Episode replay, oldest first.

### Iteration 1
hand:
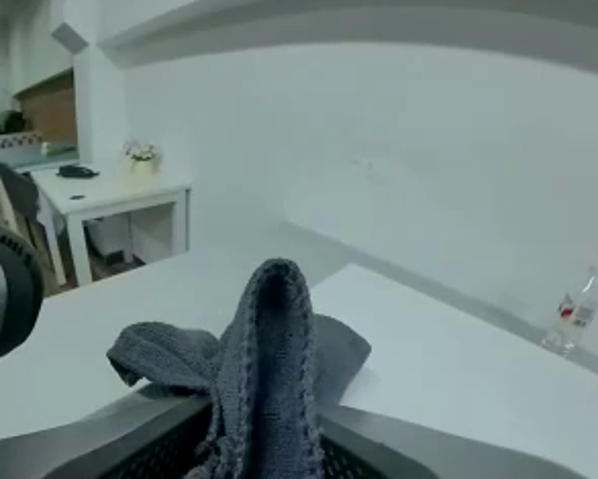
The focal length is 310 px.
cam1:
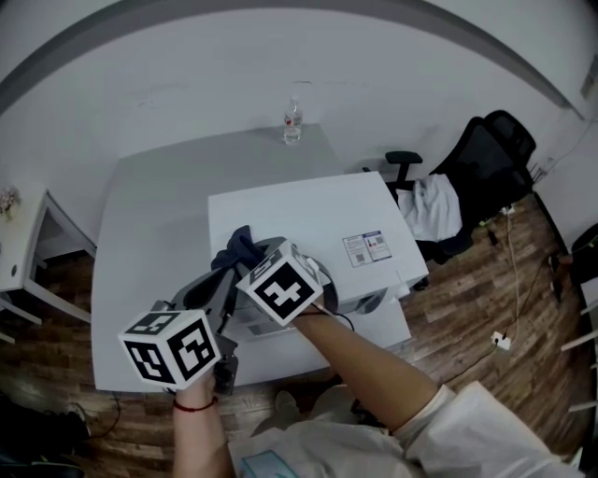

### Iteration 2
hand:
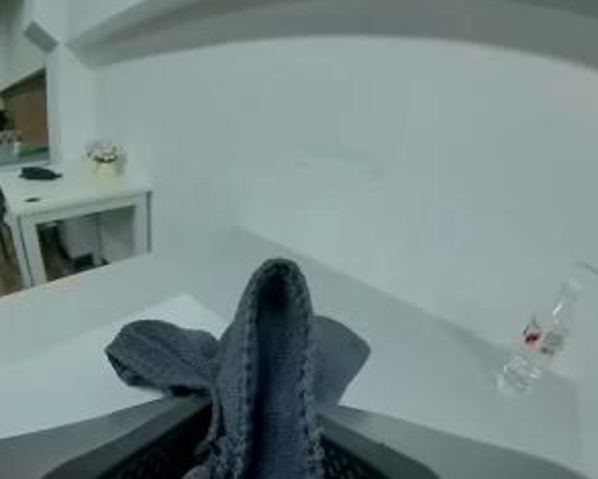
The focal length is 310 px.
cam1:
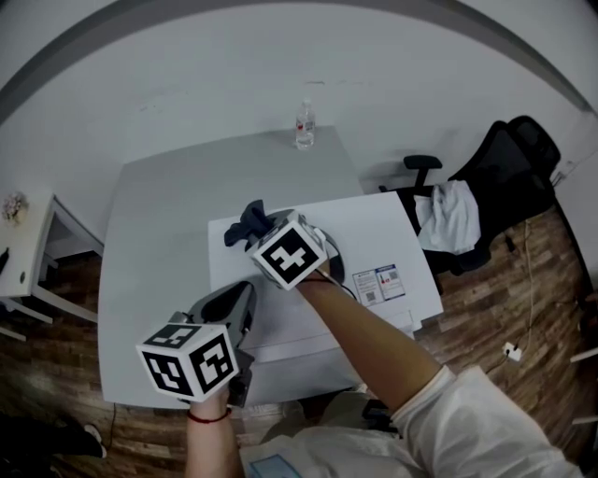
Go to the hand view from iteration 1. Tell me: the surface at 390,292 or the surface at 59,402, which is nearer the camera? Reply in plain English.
Looking at the surface at 390,292 and the surface at 59,402, the camera sits closer to the surface at 390,292.
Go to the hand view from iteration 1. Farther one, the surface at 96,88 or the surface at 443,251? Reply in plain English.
In terms of distance to the camera, between the surface at 96,88 and the surface at 443,251 the larger belongs to the surface at 96,88.
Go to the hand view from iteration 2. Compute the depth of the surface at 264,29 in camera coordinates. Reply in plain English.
The camera depth at the surface at 264,29 is 76.3cm.
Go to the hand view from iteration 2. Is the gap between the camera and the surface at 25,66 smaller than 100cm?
nope
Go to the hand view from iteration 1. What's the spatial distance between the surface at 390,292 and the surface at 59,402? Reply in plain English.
The estimated distance from the surface at 59,402 to the surface at 390,292 is 43.4cm.
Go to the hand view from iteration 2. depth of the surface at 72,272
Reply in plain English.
The camera depth at the surface at 72,272 is 169.4cm.
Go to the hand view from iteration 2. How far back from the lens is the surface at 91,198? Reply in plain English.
The surface at 91,198 lies at roughly 105.3cm from the camera.
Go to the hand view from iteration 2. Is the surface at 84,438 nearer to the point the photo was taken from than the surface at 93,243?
yep
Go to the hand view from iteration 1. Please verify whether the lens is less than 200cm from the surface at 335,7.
yep
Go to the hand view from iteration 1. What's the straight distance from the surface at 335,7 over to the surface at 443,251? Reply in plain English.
As the crow flies, the surface at 335,7 to the surface at 443,251 is 73.1cm.
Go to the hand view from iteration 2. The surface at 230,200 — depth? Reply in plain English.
The distance between the camera and the surface at 230,200 comes out to 99.6cm.
